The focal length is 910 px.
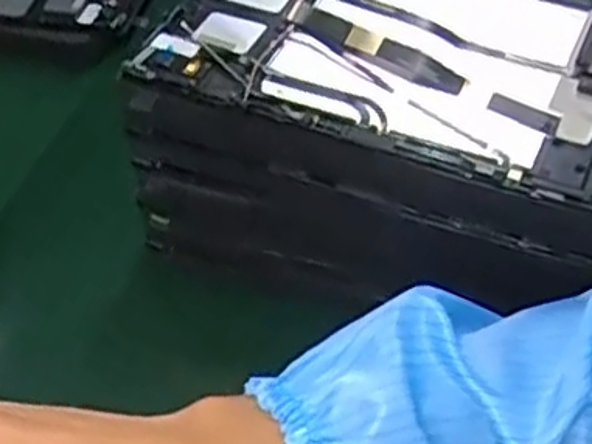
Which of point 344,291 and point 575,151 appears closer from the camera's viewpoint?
point 575,151

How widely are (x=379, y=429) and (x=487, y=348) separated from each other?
6.4cm

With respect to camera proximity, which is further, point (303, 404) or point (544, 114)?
point (544, 114)

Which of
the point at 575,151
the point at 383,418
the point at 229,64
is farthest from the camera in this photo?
the point at 229,64

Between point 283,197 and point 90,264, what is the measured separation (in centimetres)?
12.5

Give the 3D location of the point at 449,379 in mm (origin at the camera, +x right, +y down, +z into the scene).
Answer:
(58, 60, 343)

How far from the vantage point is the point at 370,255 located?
0.45m

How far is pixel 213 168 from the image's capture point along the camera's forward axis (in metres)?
0.45

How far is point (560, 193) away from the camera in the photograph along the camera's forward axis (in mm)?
382

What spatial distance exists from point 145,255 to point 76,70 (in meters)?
0.20

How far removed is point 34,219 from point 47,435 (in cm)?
22.4

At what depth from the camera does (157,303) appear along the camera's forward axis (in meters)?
0.51

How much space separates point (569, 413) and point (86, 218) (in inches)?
11.33

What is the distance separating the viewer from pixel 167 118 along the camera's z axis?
44.2cm

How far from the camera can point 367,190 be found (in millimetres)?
421

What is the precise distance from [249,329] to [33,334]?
11.9 cm

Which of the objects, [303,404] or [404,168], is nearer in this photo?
[303,404]

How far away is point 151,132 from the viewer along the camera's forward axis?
45.3 centimetres

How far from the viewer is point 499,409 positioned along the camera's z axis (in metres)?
0.33

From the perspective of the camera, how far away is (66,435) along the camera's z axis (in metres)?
0.31

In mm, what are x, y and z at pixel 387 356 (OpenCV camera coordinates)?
(33, 49, 330)

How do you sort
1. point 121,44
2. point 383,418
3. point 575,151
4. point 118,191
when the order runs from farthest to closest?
point 121,44, point 118,191, point 575,151, point 383,418

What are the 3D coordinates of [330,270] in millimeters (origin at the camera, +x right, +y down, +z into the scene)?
(18, 26, 477)
